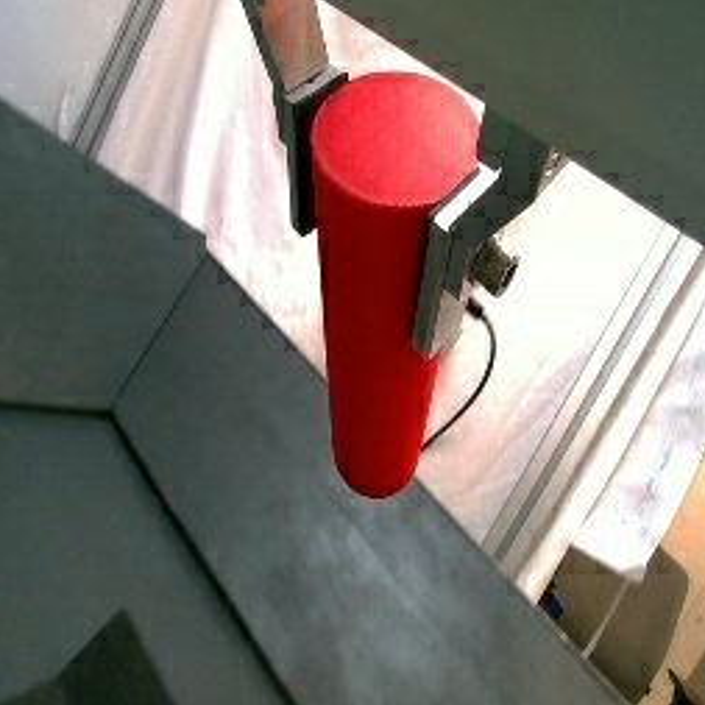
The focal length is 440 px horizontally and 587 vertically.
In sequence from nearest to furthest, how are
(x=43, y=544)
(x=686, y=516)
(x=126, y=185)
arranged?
(x=43, y=544)
(x=126, y=185)
(x=686, y=516)

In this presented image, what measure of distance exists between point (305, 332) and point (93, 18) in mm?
690

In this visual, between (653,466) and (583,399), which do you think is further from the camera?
(583,399)

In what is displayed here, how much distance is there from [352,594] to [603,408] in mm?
308

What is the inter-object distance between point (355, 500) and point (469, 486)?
170mm

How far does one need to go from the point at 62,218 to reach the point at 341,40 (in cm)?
49.2

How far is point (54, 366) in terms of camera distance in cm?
40.6

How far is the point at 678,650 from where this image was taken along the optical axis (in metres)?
1.42

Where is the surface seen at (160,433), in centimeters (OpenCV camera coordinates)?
(-20.1, 6.4, 45.1)

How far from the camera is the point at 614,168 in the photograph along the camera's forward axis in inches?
2.59

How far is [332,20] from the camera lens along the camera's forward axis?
731mm

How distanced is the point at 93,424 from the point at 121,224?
172 mm

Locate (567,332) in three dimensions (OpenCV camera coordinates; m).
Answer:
(0.257, -0.017, 0.526)

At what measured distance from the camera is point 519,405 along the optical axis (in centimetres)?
53.0

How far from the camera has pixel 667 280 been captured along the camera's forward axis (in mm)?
488

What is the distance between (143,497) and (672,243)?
1.987ft

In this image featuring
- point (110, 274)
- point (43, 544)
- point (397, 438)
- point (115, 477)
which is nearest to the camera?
point (397, 438)

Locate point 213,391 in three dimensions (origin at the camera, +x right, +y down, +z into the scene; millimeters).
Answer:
(-157, 33, 488)

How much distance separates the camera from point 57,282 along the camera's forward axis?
1.356 ft

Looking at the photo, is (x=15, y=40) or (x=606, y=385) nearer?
(x=606, y=385)

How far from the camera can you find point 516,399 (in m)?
0.53

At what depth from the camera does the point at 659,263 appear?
0.50 metres

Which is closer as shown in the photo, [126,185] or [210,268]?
[126,185]
